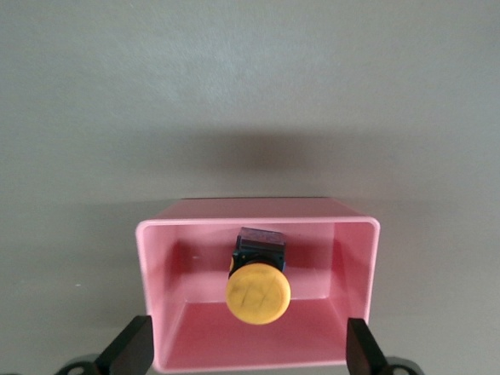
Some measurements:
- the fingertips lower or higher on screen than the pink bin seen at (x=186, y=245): Lower
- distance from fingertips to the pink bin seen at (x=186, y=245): 124 millimetres
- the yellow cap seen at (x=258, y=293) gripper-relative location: Right 2 millimetres, up 4 millimetres, forward 31 millimetres
